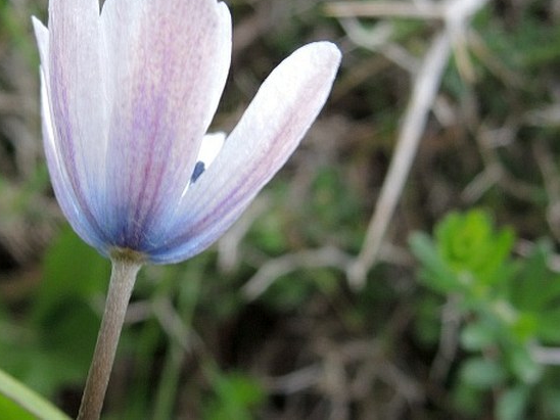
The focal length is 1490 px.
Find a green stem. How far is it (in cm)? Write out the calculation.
Location: (107, 337)
Opposite edges: (87, 419), (128, 258)
Size in pixels = √((128 − 87)² + (419 − 258)²) = 166 px
Physical size ≈ 1.2 cm
Distance from the camera = focal length × physical size ÷ size in pixels = 1490 × 1.2 ÷ 166 = 10.8 cm
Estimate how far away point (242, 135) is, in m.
0.11
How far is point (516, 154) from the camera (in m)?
0.23
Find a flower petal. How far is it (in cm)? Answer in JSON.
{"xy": [166, 99], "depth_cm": 10.4}
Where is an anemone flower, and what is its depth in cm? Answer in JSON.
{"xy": [155, 123], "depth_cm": 10.5}
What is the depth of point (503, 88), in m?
0.23
